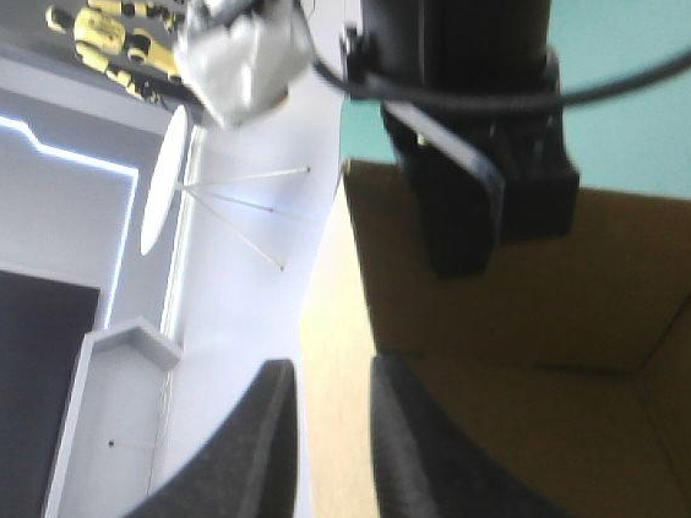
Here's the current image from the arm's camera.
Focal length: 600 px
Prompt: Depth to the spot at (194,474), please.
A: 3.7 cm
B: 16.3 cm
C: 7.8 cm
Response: C: 7.8 cm

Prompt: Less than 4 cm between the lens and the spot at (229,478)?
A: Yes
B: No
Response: B: No

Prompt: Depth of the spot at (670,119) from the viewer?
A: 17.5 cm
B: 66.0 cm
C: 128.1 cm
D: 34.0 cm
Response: D: 34.0 cm

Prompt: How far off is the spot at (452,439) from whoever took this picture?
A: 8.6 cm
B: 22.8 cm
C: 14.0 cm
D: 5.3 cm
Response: A: 8.6 cm

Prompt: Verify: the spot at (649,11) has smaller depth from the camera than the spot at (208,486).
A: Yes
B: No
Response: B: No

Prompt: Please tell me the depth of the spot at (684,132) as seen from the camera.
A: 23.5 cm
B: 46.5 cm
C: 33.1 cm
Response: C: 33.1 cm

